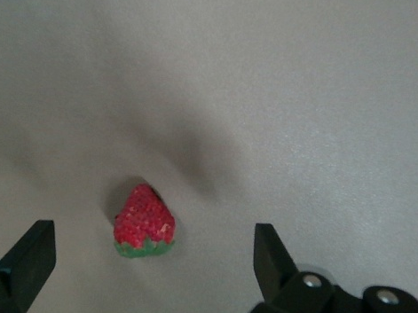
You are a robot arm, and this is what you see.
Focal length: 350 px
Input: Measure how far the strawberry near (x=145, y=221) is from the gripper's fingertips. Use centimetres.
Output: About 1.2 cm from the strawberry near (x=145, y=221).
